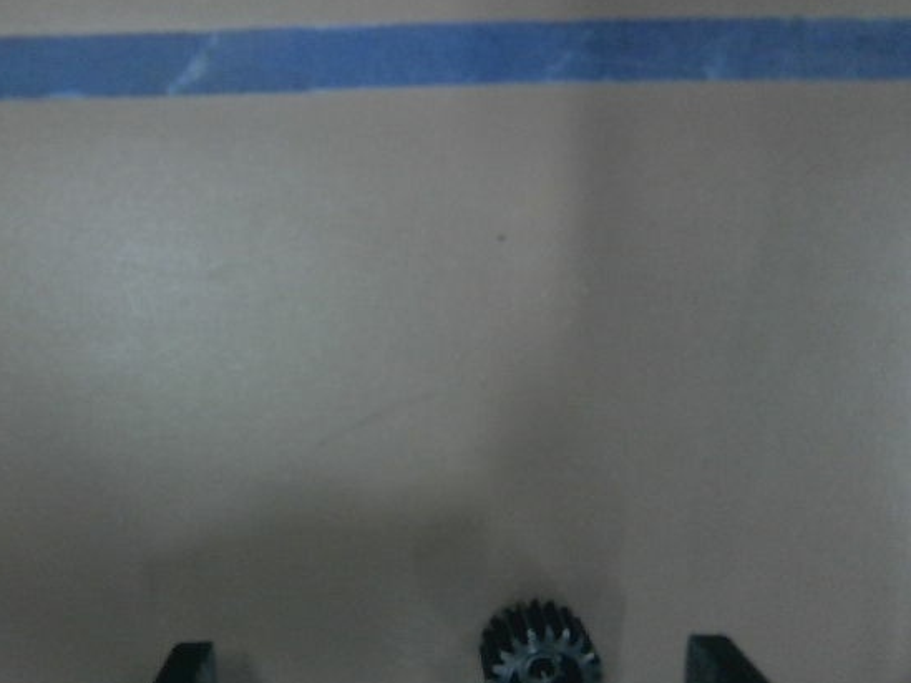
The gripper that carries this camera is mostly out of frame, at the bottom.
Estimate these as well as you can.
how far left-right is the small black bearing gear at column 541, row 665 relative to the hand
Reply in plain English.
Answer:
Taken left-right from the claw, the small black bearing gear at column 541, row 665 is located 0.018 metres to the right.
